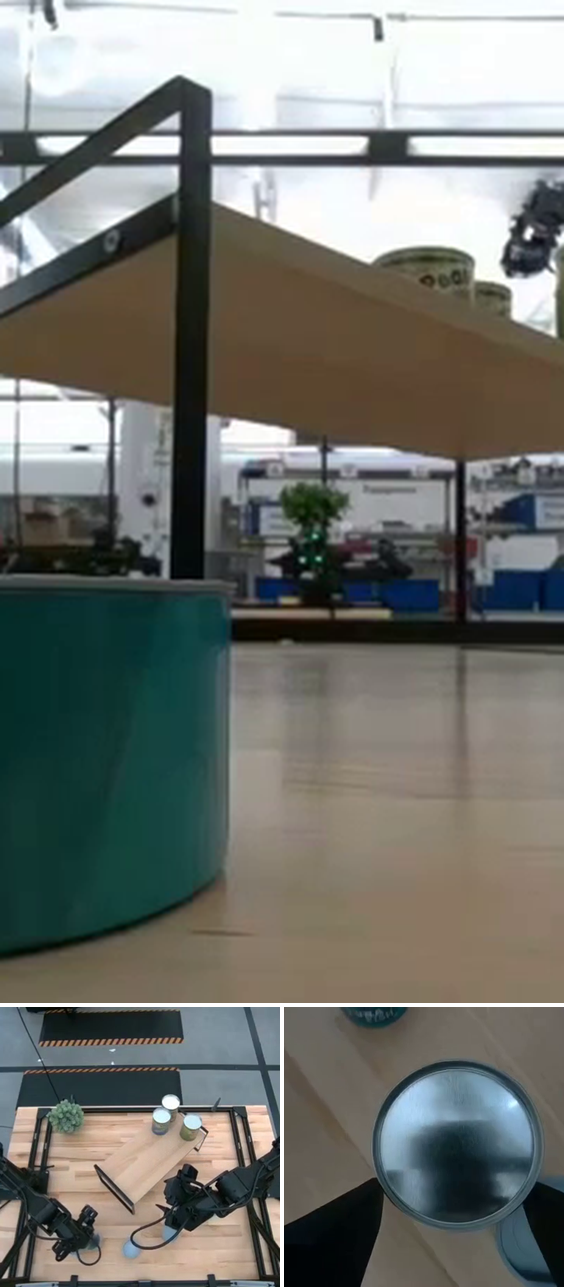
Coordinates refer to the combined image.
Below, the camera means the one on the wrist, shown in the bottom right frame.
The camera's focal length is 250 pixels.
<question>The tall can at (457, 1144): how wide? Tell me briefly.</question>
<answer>Approximately 6.3 cm.</answer>
